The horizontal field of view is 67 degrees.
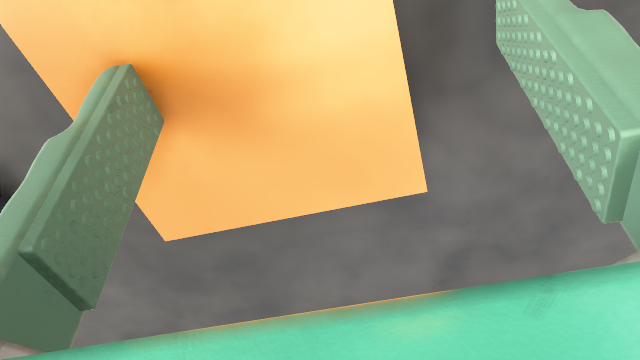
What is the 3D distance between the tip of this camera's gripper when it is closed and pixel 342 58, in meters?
0.009

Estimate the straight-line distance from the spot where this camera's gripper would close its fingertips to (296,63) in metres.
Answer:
0.006

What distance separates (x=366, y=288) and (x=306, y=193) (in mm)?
148

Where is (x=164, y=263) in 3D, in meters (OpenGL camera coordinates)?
(-0.093, -0.050, -0.292)

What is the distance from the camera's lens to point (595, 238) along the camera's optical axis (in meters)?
0.27

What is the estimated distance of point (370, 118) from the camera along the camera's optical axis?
0.16 m

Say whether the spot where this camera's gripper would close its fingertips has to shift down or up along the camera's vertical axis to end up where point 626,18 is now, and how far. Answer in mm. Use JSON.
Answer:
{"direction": "up", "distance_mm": 25}

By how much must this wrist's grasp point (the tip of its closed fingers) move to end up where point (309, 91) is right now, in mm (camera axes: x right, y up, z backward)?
(-1, -10, -8)

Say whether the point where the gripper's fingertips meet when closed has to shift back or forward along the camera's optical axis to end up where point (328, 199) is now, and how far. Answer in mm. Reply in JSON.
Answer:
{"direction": "forward", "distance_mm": 40}

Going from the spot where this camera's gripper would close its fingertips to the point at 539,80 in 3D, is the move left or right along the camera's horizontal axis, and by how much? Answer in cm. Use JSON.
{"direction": "right", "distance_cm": 5.1}

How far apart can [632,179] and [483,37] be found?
125 mm

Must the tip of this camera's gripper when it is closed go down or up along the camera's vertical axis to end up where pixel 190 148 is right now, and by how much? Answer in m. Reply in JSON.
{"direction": "down", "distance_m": 0.026}

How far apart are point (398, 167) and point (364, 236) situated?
11.0 centimetres

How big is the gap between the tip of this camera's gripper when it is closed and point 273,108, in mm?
22

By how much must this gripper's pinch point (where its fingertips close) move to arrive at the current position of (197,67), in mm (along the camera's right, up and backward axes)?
(-34, -3, -3)

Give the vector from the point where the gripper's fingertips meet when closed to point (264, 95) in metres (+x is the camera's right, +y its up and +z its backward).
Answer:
(-0.015, -0.011, -0.009)

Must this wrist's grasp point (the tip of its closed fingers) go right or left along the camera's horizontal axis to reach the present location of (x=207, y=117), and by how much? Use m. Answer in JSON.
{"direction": "left", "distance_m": 0.034}

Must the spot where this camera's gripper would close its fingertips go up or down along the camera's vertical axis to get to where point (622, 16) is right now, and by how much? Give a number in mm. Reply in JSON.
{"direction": "up", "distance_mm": 26}

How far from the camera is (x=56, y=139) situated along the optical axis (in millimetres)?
118

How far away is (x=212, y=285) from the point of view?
30.7cm
